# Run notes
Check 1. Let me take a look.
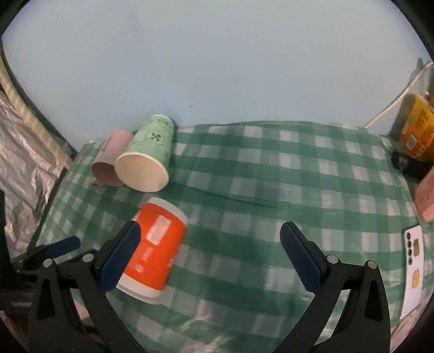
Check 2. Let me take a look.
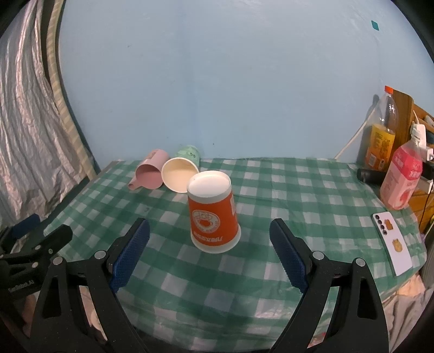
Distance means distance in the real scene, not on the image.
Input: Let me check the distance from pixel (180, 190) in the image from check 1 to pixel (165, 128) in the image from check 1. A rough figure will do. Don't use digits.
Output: one hundred twelve millimetres
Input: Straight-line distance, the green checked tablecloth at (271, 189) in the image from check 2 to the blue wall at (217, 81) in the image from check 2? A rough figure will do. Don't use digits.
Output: two hundred ninety-three millimetres
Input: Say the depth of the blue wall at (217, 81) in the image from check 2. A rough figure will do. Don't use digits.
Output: three hundred seventy-two millimetres
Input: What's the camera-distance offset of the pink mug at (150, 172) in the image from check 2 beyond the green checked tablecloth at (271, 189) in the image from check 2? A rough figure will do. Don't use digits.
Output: seventy-seven millimetres
